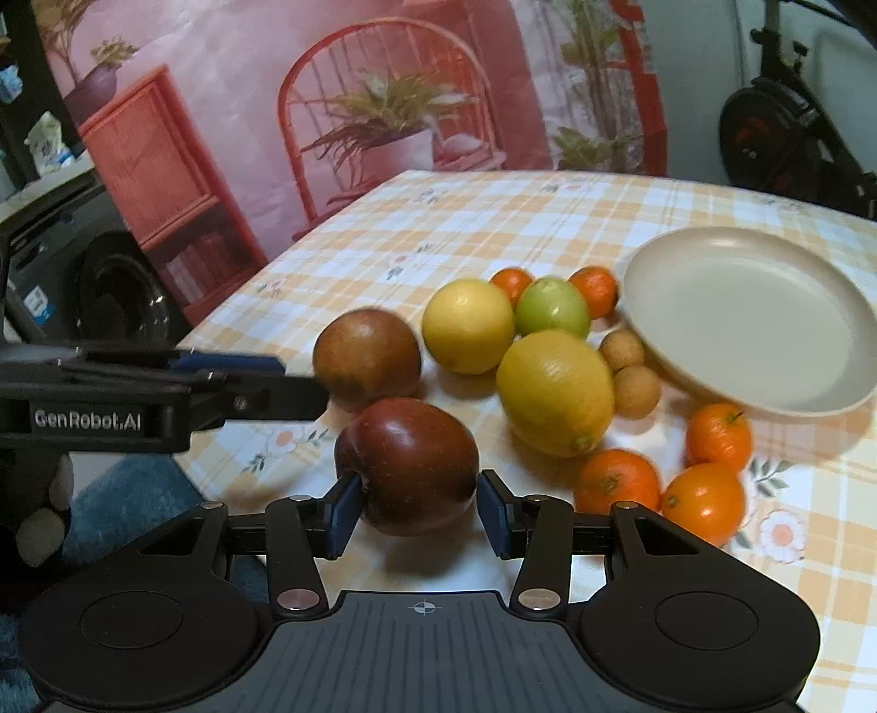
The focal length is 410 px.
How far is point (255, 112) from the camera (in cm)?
55.1
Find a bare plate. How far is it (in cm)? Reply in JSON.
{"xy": [753, 318], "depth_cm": 20.0}
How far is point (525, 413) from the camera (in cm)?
17.5
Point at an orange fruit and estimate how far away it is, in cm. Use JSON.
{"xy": [705, 498], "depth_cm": 12.1}
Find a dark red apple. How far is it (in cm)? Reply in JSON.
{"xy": [415, 456], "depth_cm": 13.0}
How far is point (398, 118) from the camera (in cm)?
63.7
